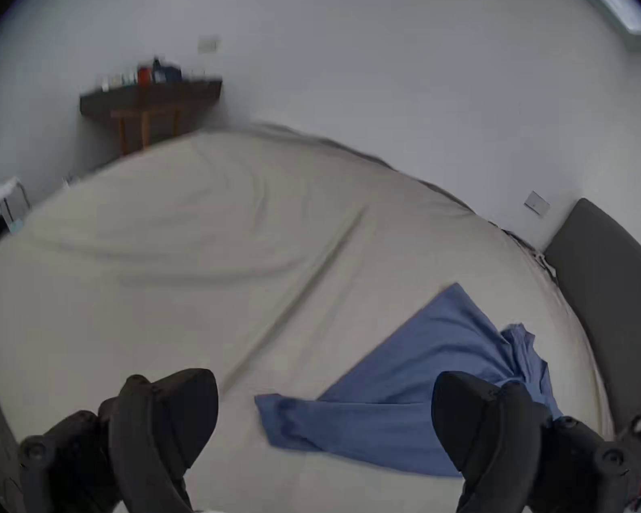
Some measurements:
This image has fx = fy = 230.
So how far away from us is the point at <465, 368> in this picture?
31.2 centimeters

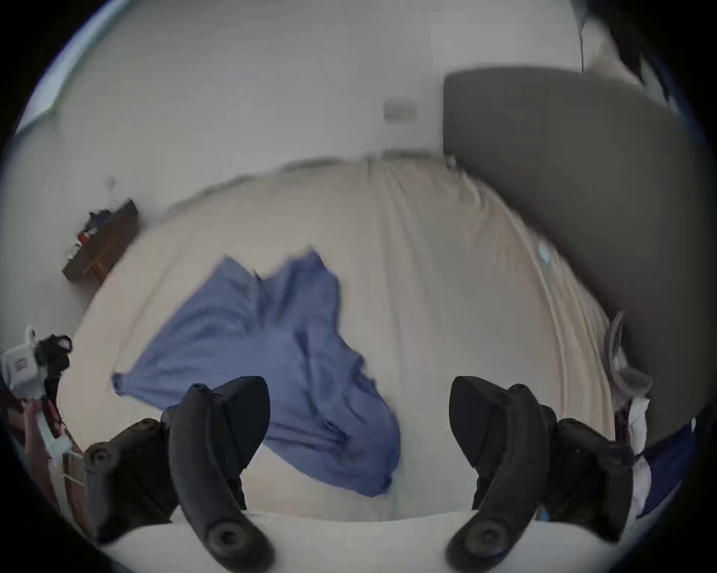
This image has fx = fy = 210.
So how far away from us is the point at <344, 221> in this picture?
60.2 centimeters

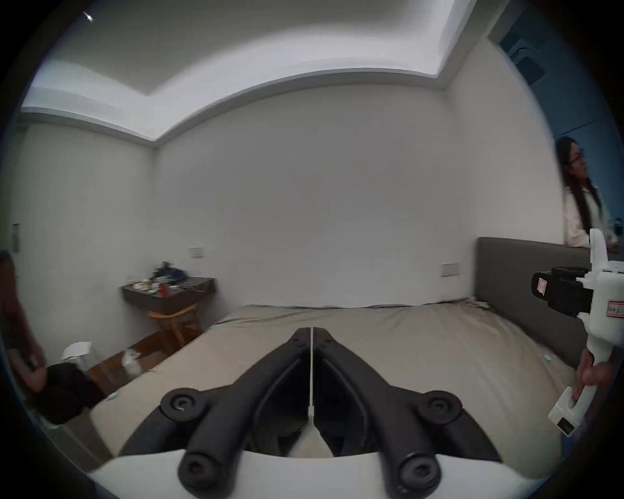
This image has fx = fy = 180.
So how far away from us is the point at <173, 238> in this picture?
159.9 centimeters

